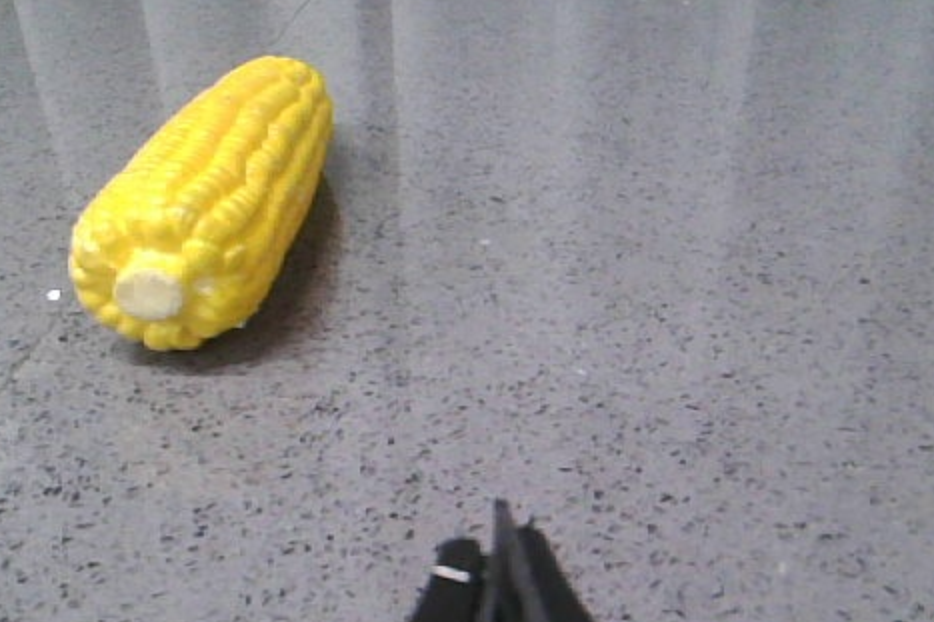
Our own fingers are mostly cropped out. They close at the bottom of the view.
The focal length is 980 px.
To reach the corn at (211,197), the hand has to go left.
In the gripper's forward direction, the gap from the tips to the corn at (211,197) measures 14.6 centimeters.
